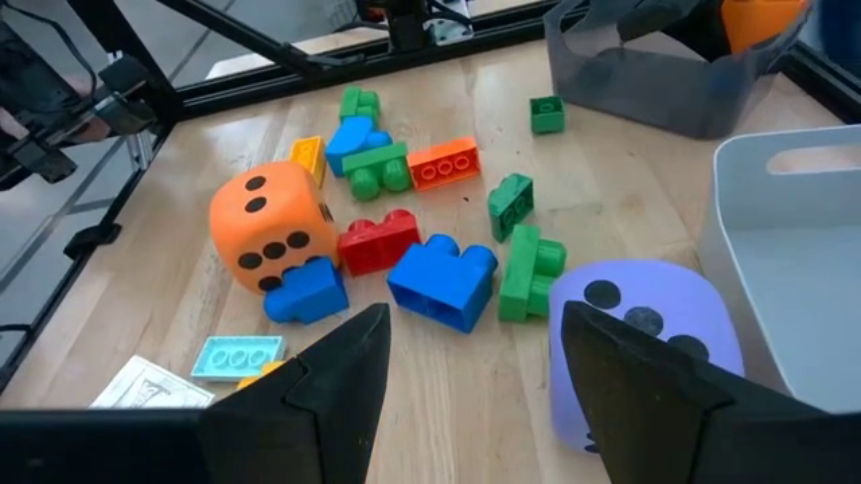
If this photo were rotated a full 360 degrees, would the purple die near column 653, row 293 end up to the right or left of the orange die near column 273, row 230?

Right.

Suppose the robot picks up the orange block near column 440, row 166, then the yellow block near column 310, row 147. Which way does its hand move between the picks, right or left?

Left.

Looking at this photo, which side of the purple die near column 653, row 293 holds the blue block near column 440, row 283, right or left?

Left.

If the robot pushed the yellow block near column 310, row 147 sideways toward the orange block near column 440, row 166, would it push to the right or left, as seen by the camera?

Right.

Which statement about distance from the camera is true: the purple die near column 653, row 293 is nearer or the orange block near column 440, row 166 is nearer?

The purple die is nearer.

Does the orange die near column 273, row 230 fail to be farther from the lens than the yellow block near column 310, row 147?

Yes.

